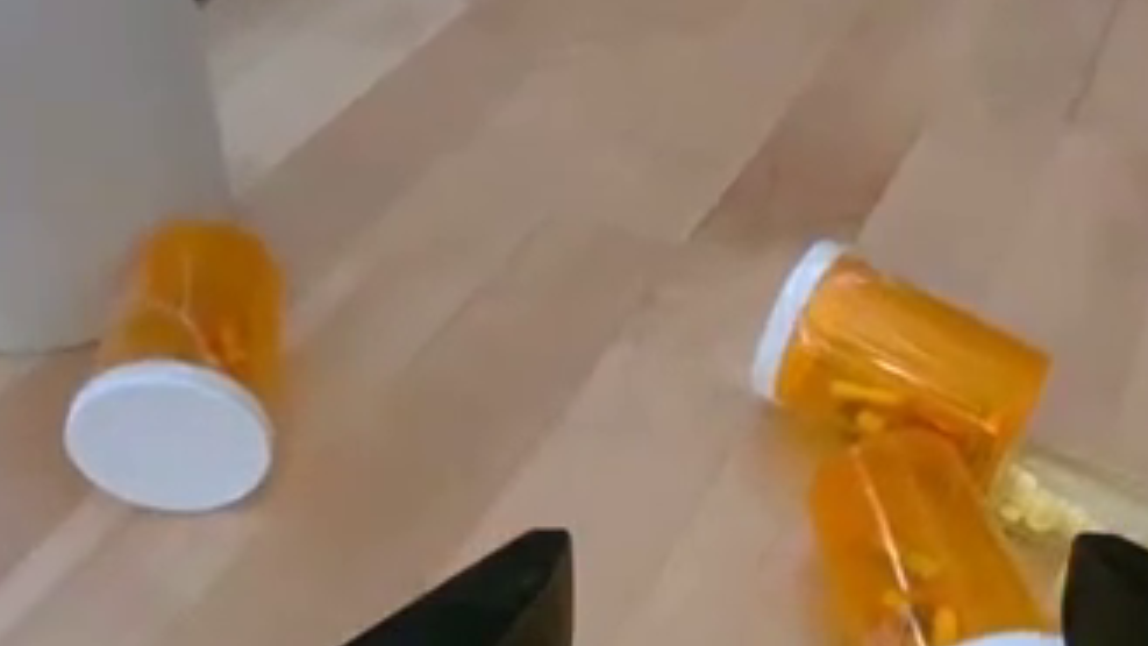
physical length of the orange bottle seen at (165, 434) = 0.077 metres
the orange bottle seen at (165, 434) width across = 0.042 metres
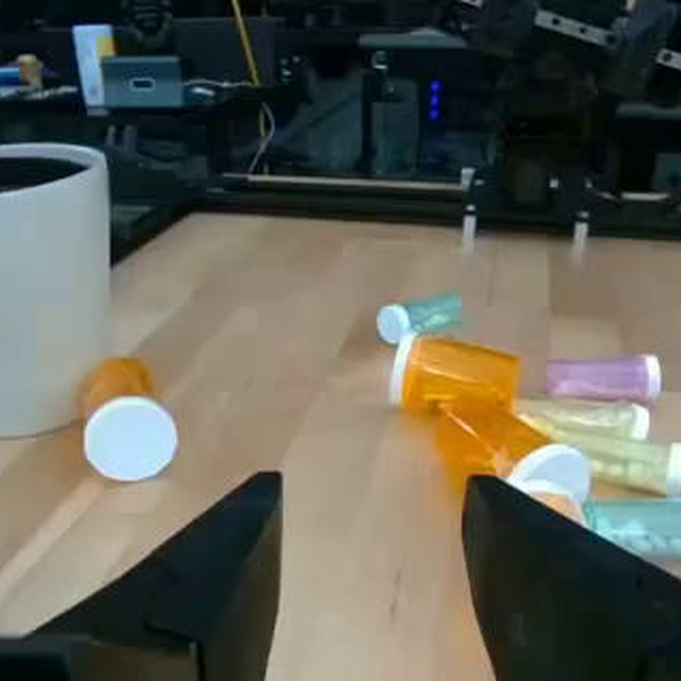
the white cap seen at (130, 426) width across = 0.046 metres
